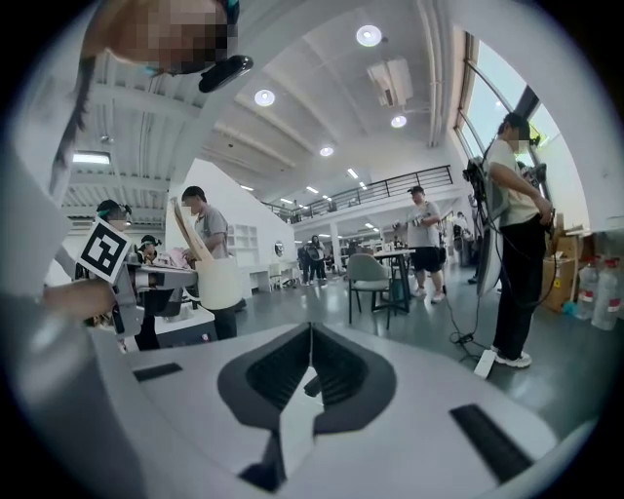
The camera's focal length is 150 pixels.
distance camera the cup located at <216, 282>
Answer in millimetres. The depth is 230 mm.
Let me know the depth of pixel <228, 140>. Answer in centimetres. It's 476.6 cm away.
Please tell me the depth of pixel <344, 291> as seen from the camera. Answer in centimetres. The depth is 306.9 cm.
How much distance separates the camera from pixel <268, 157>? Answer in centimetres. It's about 635.1 cm away.
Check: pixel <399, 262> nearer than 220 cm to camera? Yes.
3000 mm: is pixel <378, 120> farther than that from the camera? Yes.
